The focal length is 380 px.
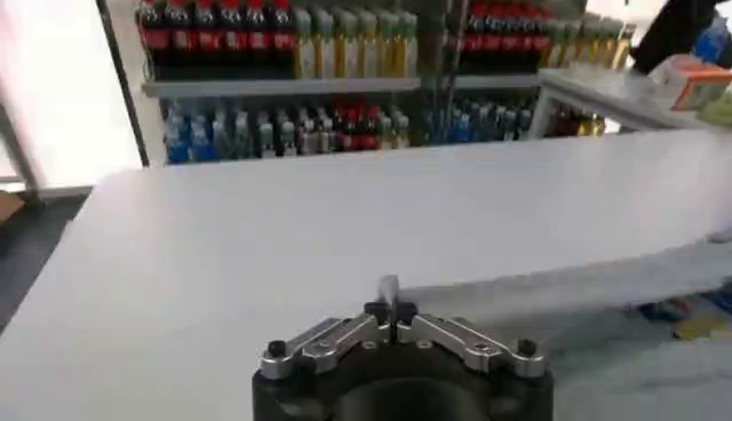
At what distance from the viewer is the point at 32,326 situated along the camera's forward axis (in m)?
0.290

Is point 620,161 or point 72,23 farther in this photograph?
point 72,23

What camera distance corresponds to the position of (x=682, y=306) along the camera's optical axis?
1.138ft

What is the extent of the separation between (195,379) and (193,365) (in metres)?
0.012

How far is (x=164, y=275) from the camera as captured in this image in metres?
0.347

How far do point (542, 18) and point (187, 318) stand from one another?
1.603m

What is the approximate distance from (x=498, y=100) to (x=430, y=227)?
1.414 m

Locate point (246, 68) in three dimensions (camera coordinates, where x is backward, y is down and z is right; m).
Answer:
(-1.194, -0.468, -0.383)

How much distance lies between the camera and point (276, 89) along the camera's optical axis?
1.202 m

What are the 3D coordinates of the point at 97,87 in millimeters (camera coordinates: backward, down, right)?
(-1592, -545, -1147)

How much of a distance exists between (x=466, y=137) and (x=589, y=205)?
3.440 feet

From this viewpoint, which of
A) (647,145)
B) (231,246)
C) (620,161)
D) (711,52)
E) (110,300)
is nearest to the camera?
(110,300)

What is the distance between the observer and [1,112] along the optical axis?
59.32 inches

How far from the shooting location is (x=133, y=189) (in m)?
0.472

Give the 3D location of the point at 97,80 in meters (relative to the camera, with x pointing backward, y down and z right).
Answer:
(-1.581, -0.569, -1.139)

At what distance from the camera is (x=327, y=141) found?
134.1cm

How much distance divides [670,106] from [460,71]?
0.664 m

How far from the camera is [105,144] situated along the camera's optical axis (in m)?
1.722

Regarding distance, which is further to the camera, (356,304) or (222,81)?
(222,81)

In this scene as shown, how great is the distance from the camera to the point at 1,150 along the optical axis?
1.598 meters

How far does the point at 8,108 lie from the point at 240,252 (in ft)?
5.955

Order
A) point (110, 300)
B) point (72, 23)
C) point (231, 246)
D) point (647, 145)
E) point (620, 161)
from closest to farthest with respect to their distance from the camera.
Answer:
point (110, 300), point (231, 246), point (620, 161), point (647, 145), point (72, 23)

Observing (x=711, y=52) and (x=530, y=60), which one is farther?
(x=530, y=60)
